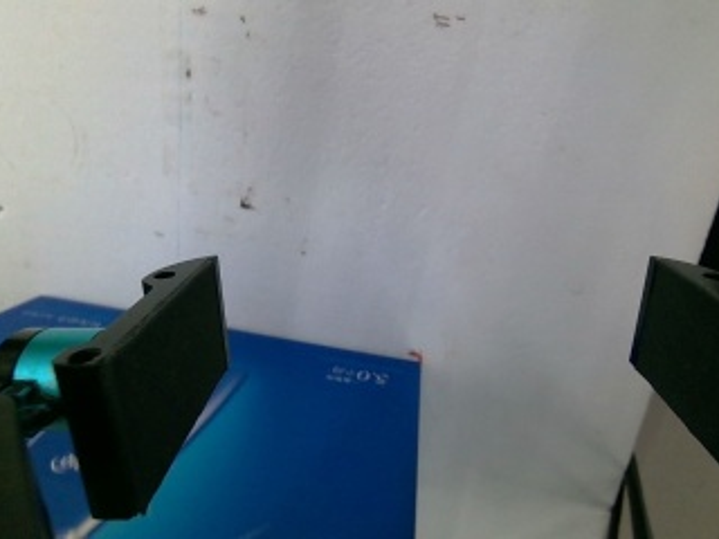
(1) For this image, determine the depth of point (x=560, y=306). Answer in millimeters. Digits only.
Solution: 280
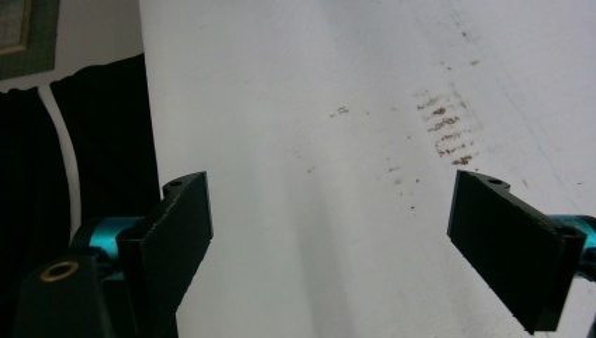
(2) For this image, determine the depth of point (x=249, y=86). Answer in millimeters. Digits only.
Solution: 276
